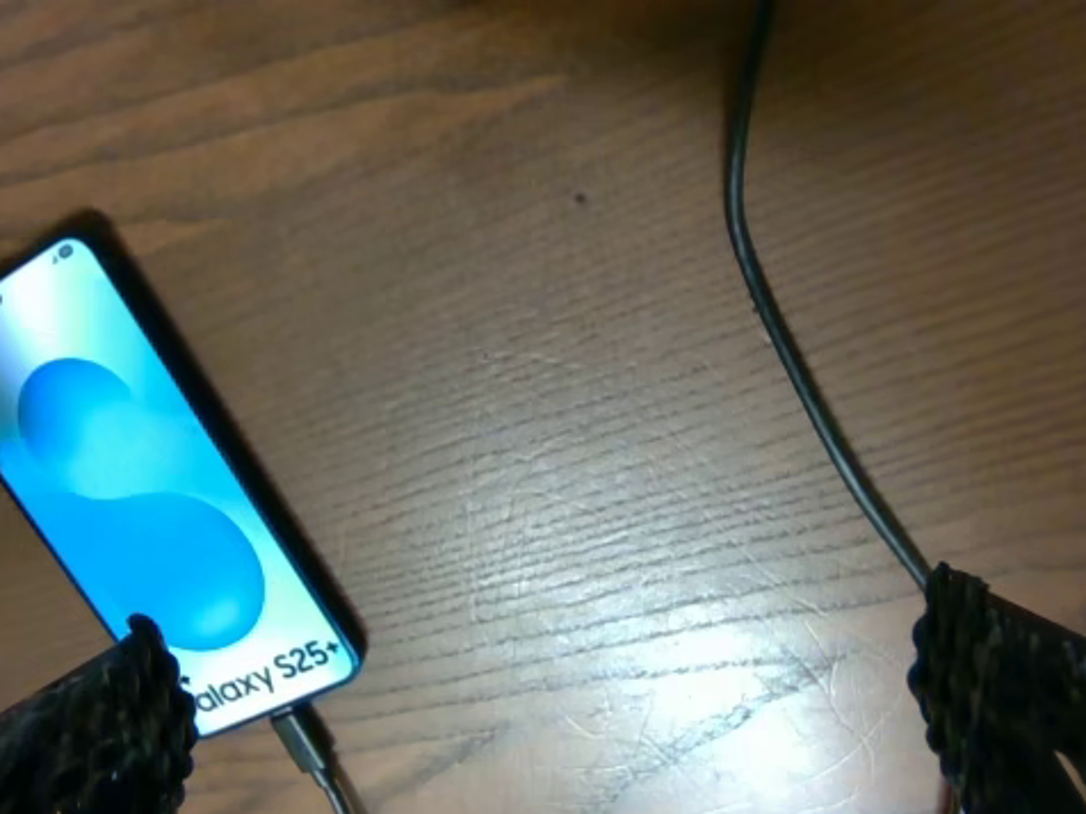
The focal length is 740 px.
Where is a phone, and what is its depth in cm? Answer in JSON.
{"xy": [62, 368], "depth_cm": 21.4}
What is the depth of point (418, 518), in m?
0.223
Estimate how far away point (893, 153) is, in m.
0.183
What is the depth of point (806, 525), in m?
0.210
